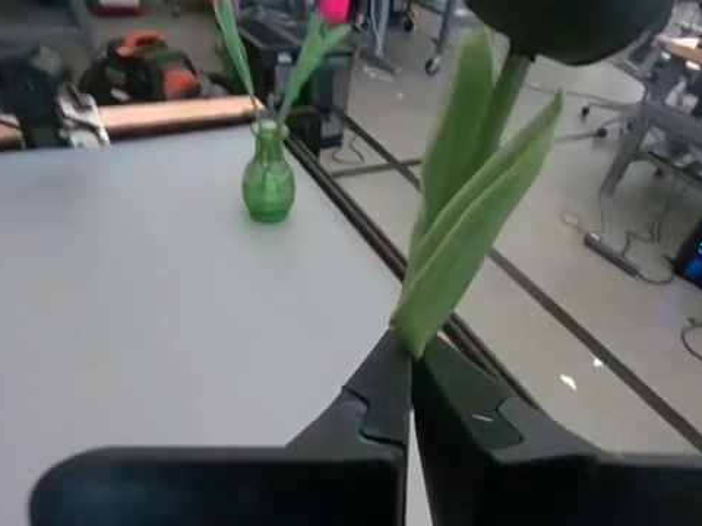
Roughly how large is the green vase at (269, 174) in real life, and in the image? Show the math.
True span ≈ 13.7 cm
Endpoints: (269, 120), (269, 221)
Span in pixels = 221 − 120 = 101 px
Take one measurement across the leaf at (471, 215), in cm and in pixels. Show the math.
True span ≈ 1.1 cm
Endpoints: (451, 203), (497, 232)
Span in pixels = √((497 − 451)² + (232 − 203)²) = 54 px
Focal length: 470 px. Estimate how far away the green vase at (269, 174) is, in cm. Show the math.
Depth = focal length × true span ÷ span in pixels = 470 × 13.7 ÷ 101 = 63.8 cm
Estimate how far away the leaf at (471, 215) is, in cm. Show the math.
Depth = focal length × true span ÷ span in pixels = 470 × 1.1 ÷ 54 = 9.6 cm
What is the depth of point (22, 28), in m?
2.317
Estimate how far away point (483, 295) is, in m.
1.949
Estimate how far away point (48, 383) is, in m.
0.443
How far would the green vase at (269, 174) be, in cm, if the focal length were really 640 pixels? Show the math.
Depth = focal length × true span ÷ span in pixels = 640 × 13.7 ÷ 101 = 86.8 cm
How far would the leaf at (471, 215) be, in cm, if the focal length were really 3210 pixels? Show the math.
Depth = focal length × true span ÷ span in pixels = 3210 × 1.1 ÷ 54 = 65.4 cm
